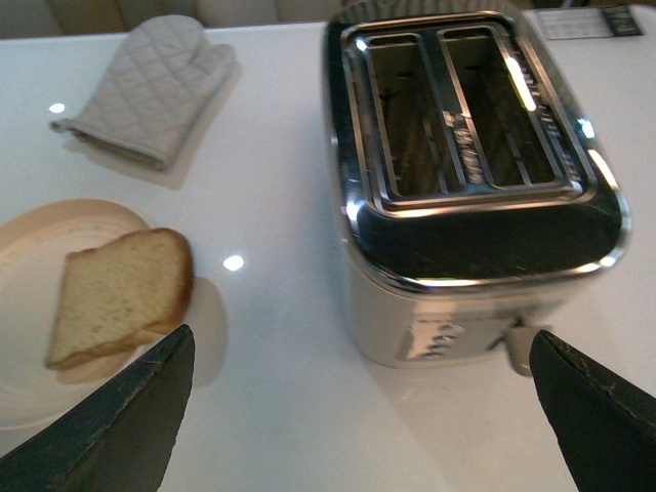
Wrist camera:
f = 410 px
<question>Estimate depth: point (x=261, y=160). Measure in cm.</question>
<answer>49.0 cm</answer>
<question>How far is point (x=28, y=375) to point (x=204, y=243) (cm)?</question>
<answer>19.7 cm</answer>
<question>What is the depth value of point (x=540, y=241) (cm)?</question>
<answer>19.9 cm</answer>
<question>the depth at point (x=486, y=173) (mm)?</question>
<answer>223 mm</answer>
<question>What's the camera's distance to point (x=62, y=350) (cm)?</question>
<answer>34.5 cm</answer>
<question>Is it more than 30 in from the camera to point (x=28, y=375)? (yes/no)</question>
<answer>No</answer>
